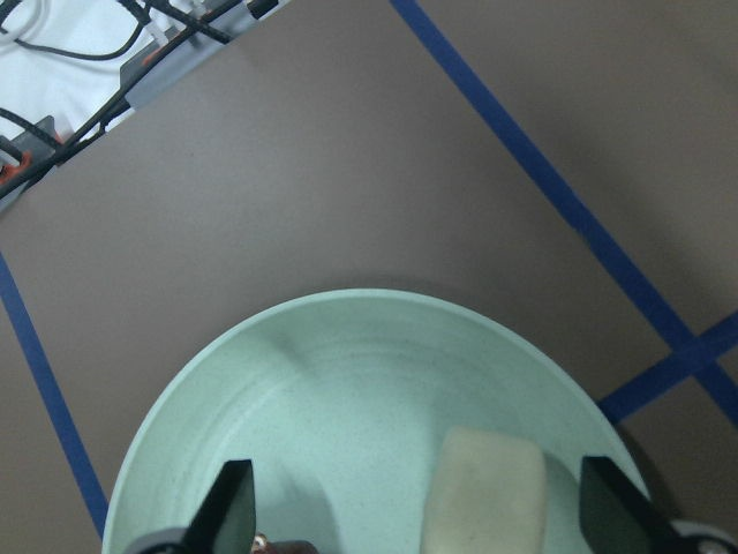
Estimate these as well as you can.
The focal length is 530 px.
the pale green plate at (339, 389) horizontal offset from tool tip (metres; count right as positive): -0.026
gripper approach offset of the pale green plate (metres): 0.058
